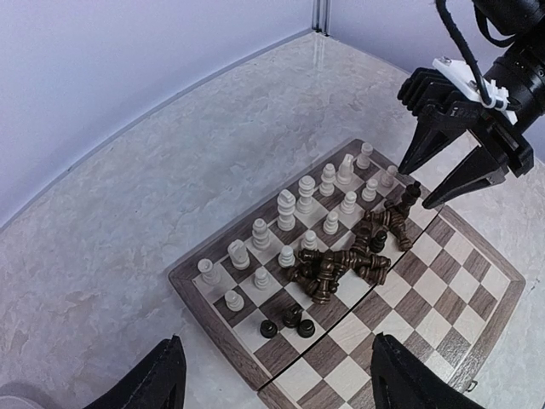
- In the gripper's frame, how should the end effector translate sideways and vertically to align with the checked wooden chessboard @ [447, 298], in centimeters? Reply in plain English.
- Move 17.4 cm right and 11.1 cm down.
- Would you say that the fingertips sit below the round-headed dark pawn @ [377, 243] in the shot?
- Yes.
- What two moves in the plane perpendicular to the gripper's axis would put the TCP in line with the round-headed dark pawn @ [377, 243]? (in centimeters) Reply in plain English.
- It's 10.1 cm right and 7.0 cm down.
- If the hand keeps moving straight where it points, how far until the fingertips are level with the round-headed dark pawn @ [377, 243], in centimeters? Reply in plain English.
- 17.4 cm from the fingertips.
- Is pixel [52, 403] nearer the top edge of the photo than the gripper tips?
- No.
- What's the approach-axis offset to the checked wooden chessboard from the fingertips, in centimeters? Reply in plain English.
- 12.7 cm along the approach axis.
